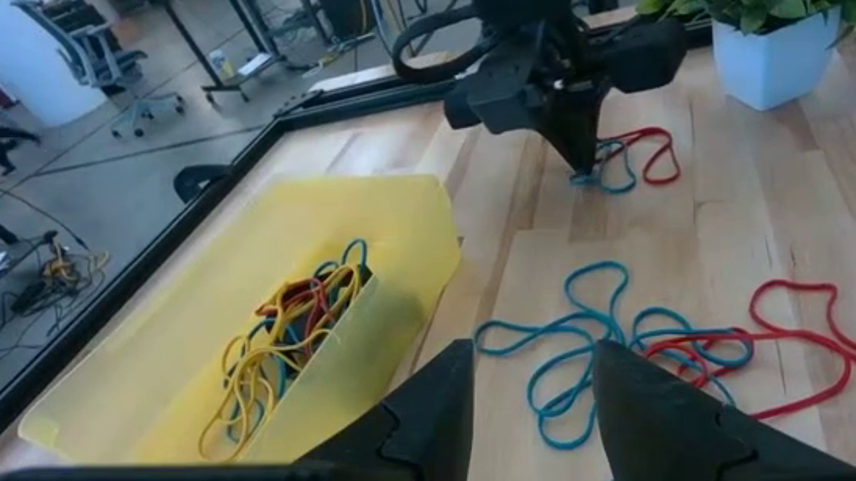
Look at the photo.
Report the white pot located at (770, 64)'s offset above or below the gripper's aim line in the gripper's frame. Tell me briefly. The gripper should go 7.4 centimetres up.
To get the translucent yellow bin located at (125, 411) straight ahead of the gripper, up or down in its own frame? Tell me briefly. Move the gripper down.
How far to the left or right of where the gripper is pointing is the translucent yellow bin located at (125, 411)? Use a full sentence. Laterally, the translucent yellow bin located at (125, 411) lies away from the gripper tips by 26.4 centimetres left.
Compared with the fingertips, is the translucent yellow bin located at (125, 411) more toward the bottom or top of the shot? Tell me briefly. The translucent yellow bin located at (125, 411) is closer to the bottom edge than the fingertips.
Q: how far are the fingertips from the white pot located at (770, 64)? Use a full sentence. Distance from the claw tips to the white pot located at (770, 64) is estimated at 38.6 centimetres.
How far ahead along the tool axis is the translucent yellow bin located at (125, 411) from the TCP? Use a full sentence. For the fingertips to be even with the translucent yellow bin located at (125, 411), the arm must advance 19.7 centimetres.
